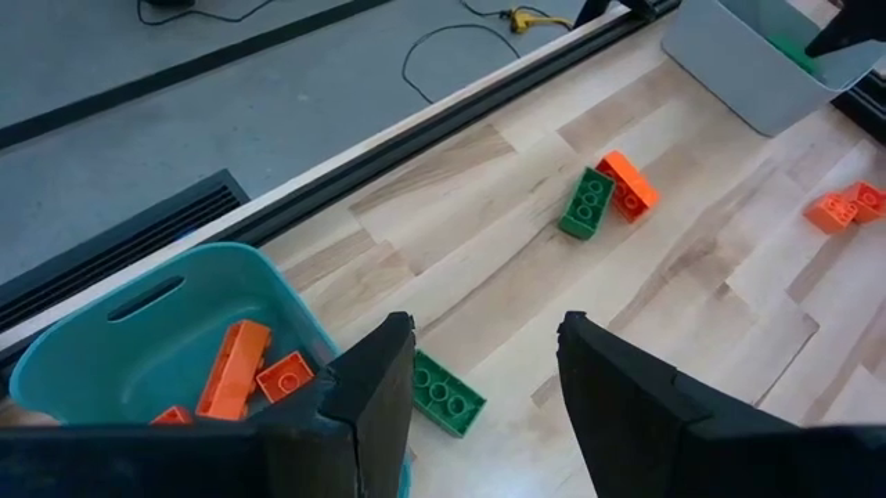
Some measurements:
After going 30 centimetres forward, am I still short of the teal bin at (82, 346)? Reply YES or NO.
NO

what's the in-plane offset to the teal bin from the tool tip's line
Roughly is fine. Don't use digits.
left twenty-three centimetres and down nine centimetres

